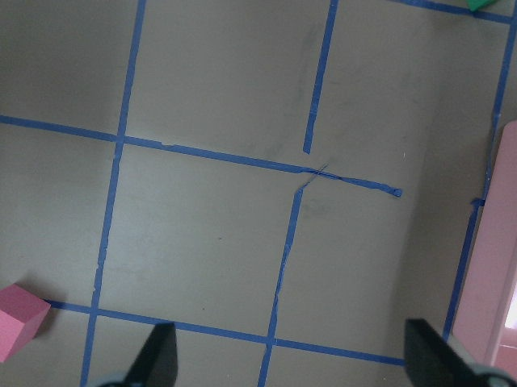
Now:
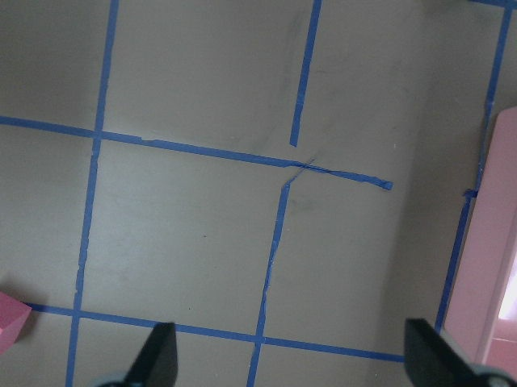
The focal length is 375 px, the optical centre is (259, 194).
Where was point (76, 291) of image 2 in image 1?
[94, 289]
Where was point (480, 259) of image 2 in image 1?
[487, 265]
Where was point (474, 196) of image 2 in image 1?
[482, 204]
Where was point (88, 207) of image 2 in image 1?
[109, 208]
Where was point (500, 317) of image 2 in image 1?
[508, 325]
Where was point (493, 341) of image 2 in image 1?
[501, 347]
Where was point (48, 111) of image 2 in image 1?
[74, 116]
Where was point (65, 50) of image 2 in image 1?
[92, 59]
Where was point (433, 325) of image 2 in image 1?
[440, 330]
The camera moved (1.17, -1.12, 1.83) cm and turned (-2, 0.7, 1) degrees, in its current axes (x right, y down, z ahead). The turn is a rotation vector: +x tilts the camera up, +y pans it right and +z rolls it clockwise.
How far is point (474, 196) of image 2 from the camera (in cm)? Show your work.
In image 1: (482, 204)
Lens distortion: small
Corrected for the turn = (482, 204) rotated by (2, -0.7, -1) degrees = (476, 187)
Disparity in y = 187 − 196 = -9 px, too small to triangulate
Depth by eye ≈ 48.1 cm
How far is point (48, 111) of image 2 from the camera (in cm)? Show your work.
In image 1: (74, 116)
Lens distortion: small
Corrected for the turn = (74, 116) rotated by (2, -0.7, -1) degrees = (65, 105)
Disparity in x = 65 − 48 = 17 px
Pixels from centre = 65 − 259 = -194 px
Depth = (focal length × move right − pixels from centre × move ahead) ÷ disparity = (375 × 1.17 − (-194) × 1.83) ÷ 17 = (438.75 − (-355.02)) ÷ 17 = 793.77 ÷ 17 = 46.7 cm
